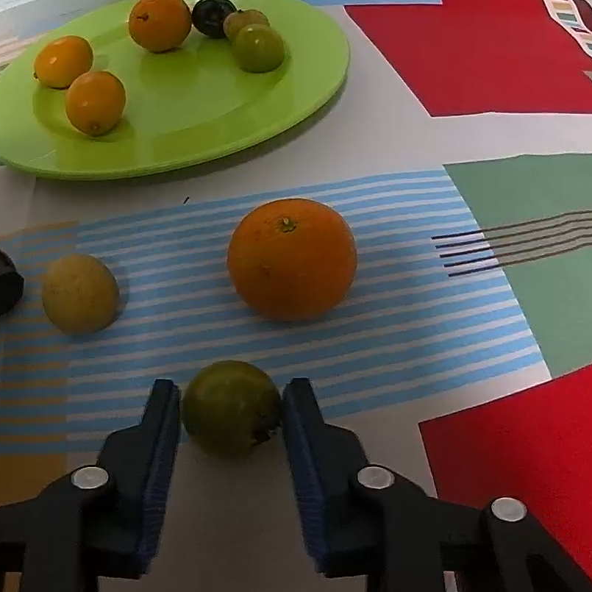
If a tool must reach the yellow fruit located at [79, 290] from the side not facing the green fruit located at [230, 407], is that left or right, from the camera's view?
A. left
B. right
A
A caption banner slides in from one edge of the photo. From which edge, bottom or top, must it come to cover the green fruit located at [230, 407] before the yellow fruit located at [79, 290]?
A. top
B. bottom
B
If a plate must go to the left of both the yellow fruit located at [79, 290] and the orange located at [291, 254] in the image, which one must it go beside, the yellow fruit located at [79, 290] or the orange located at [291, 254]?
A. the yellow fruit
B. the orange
A
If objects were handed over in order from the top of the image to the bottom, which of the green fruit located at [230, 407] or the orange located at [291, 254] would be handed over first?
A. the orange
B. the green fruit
A
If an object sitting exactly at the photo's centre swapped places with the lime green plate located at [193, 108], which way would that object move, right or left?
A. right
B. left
B
